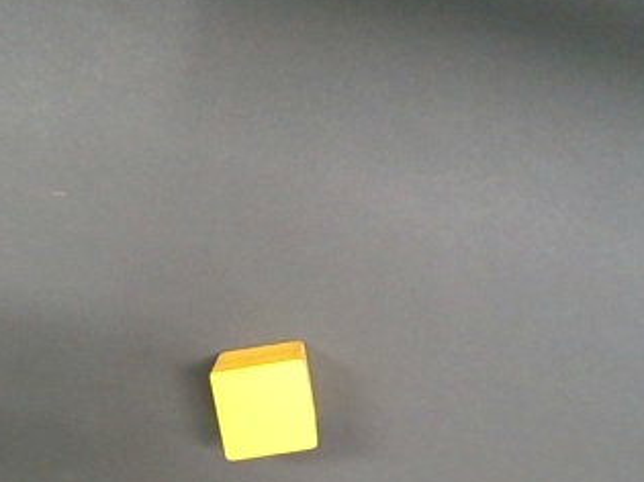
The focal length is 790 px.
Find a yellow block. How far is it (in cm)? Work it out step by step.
Location: (260, 382)
Edges: (217, 408), (312, 393)
Size in the image = sqrt((312 - 217)**2 + (408 - 393)**2) = 96 px
Real size ~ 5.0 cm
Distance = focal length * real size / size in the image = 790 * 5.0 / 96 = 41.1 cm
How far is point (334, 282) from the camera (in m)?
0.453
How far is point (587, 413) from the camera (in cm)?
46.4
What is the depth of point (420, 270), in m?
0.450
